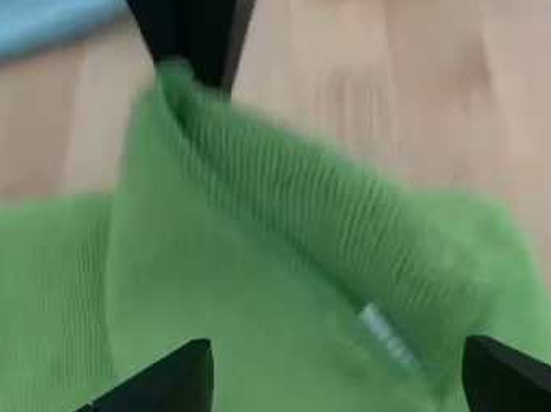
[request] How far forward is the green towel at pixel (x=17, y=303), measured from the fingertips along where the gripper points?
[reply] 5.5 centimetres.
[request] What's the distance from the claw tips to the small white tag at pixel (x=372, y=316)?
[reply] 2.9 centimetres.
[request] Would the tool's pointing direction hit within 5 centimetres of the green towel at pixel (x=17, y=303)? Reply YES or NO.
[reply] NO.
